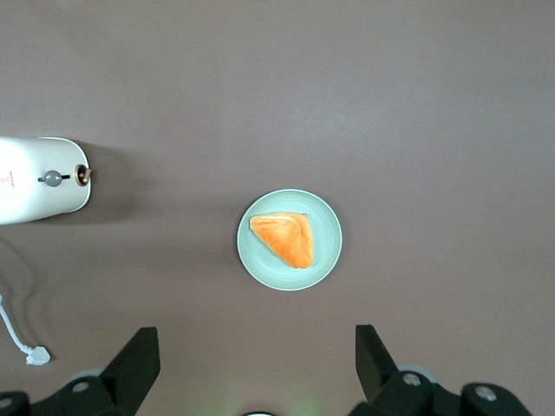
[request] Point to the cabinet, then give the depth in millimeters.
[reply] The camera can't see the cabinet from here.
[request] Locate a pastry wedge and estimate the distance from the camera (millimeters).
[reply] 285,239, 619 mm
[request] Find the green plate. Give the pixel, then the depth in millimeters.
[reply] 329,260, 655 mm
